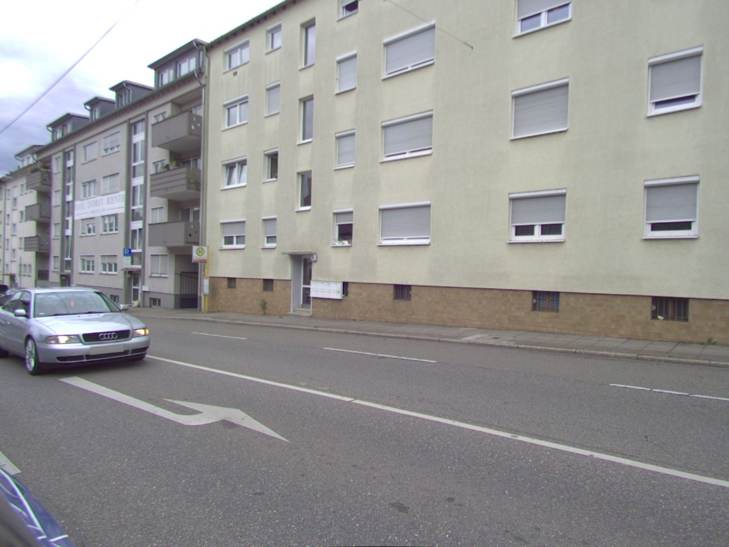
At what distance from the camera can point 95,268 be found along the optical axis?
1337 inches

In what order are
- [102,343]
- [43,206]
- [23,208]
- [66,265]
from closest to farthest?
[102,343] < [66,265] < [43,206] < [23,208]

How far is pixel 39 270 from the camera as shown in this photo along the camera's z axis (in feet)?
143

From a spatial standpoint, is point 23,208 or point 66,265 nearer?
point 66,265

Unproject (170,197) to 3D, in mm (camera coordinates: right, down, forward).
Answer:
(-10724, -4129, 25787)

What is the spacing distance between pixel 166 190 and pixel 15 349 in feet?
59.8

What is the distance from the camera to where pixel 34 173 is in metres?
41.9

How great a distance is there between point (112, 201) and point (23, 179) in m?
22.9

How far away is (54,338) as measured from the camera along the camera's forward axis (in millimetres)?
7802

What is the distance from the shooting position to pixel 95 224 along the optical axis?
34.1 meters

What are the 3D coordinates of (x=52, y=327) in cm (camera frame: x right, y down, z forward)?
(-521, 88, 785)

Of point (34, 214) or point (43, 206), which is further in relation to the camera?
point (43, 206)

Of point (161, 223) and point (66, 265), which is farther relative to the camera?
point (66, 265)

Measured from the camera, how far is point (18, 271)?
1875 inches

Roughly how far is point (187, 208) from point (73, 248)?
16.5m

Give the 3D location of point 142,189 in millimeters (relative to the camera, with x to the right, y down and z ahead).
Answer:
(-13678, -5036, 28820)

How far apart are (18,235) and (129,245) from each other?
26006mm

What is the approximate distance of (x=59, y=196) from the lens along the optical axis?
40.1 metres

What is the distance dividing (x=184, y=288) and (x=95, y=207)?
13.2 meters

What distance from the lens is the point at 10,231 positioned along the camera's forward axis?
164ft

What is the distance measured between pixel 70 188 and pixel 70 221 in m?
2.63

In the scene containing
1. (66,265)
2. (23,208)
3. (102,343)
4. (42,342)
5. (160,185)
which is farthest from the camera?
(23,208)

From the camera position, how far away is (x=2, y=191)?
5222 cm
